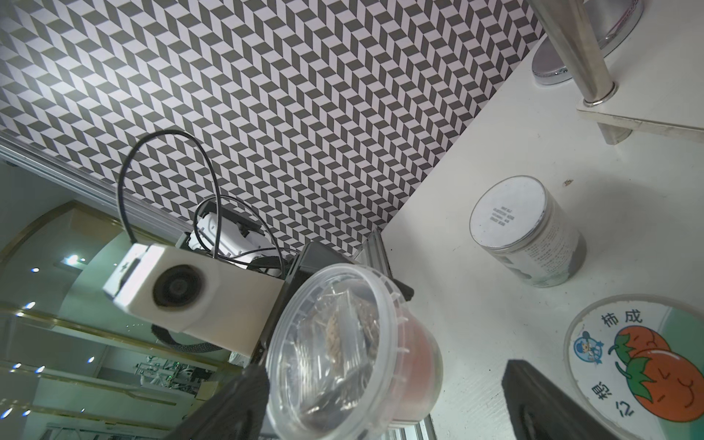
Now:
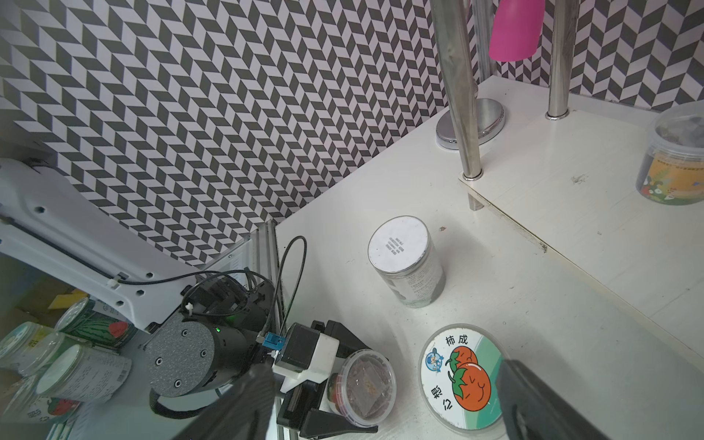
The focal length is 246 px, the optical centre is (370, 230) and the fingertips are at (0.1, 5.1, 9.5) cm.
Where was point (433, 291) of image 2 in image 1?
[570, 262]
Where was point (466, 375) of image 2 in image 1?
[652, 368]
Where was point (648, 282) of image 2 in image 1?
out of view
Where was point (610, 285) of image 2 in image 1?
out of view
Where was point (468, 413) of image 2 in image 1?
[667, 423]
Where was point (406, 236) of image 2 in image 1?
[514, 201]
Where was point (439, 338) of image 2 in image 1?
[591, 318]
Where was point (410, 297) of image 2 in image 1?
[537, 274]
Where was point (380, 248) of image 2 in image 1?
[484, 223]
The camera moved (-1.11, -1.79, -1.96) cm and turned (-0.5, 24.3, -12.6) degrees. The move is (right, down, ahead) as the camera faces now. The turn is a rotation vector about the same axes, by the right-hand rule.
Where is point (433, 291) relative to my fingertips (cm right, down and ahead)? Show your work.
In image 1: (570, 262)
Lens distortion: small, but non-square pixels can throw off triangulation
Depth ≈ 33.5 cm
Right of the camera ≈ 8.4 cm
Down from the camera ≈ 7.8 cm
From the fingertips = (right, down, depth) - fingertips = (8.4, 7.8, 33.5) - (0.1, 5.1, 9.5) = (8.3, 2.7, 24.0) cm
Between the fingers? no
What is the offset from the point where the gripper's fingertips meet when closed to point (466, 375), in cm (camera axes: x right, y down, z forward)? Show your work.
In image 1: (652, 368)
Lens distortion: small, but non-square pixels can throw off triangulation
Depth ≈ 21.2 cm
Right of the camera ≈ 8.2 cm
Down from the camera ≈ 11.7 cm
From the fingertips = (right, down, depth) - fingertips = (8.2, 11.7, 21.2) - (0.1, 5.1, 9.5) = (8.1, 6.6, 11.7) cm
Between the fingers? no
